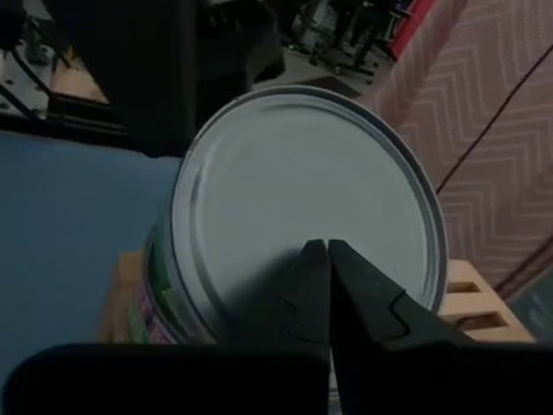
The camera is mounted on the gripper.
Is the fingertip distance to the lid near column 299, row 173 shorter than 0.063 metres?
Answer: Yep.
